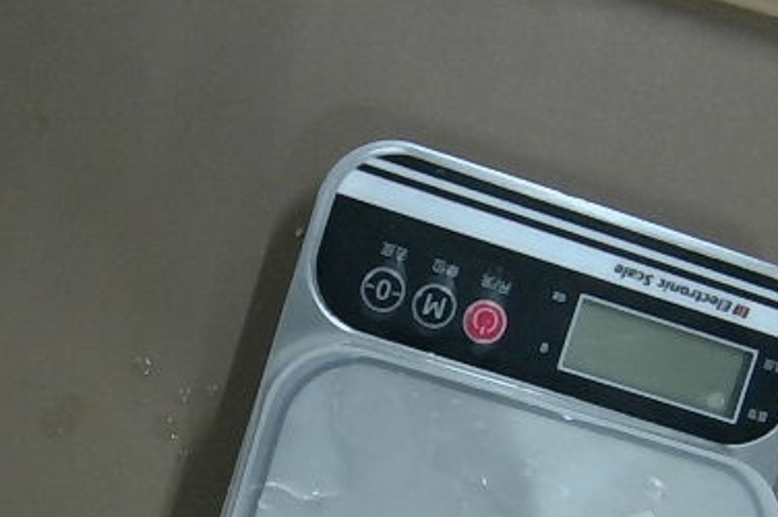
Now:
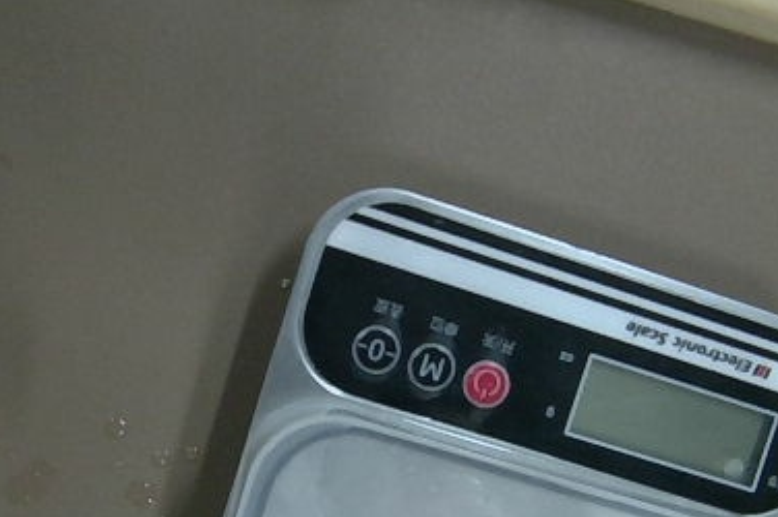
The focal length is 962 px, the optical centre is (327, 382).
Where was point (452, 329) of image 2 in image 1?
[453, 271]
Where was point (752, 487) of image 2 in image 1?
[733, 418]
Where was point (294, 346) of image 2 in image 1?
[308, 286]
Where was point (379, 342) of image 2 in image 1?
[386, 282]
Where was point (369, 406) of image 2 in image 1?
[376, 341]
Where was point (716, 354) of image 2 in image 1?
[698, 295]
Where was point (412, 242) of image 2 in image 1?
[416, 191]
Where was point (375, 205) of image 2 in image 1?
[382, 156]
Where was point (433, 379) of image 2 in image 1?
[435, 317]
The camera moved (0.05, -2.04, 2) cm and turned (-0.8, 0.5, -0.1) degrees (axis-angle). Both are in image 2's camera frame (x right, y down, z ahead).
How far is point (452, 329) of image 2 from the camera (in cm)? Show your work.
Same point in image 1: (453, 271)
Lens distortion: small
Corrected for the turn = (453, 271) rotated by (0.8, -0.5, 0.1) degrees = (445, 258)
Disparity in y = 258 - 329 = -71 px
Pixels from centre = 258 - 382 = -124 px
Depth = (focal length * move down - pixels from centre * move ahead) / disparity = (962 * (-2.04) - (-124) * 2) / (-71) = (-1962.48 - (-248)) / (-71) = -1714.48 / (-71) = 24.1 cm
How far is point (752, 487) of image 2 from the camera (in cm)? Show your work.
Same point in image 1: (733, 418)
Lens distortion: small
Corrected for the turn = (733, 418) rotated by (0.8, -0.5, 0.1) degrees = (723, 405)
Disparity in y = 405 - 487 = -82 px
Pixels from centre = 405 - 382 = 23 px
Depth = (focal length * move down - pixels from centre * move ahead) / disparity = (962 * (-2.04) - 23 * 2) / (-82) = (-1962.48 - 46) / (-82) = -2008.48 / (-82) = 24.5 cm
